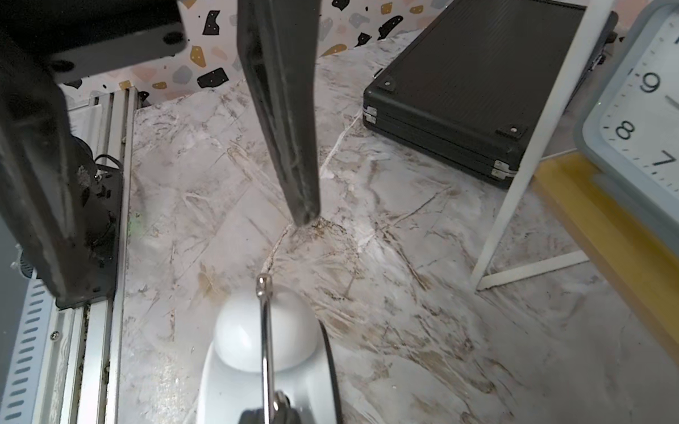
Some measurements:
The range from the camera to point (x=363, y=152) is 0.54 m.
Point (x=427, y=78) appears at a camera distance of 0.52 m.
distance from point (x=483, y=235) to point (x=644, y=350) is roughly 0.16 m
Point (x=148, y=117) sits 0.61 m from the camera.
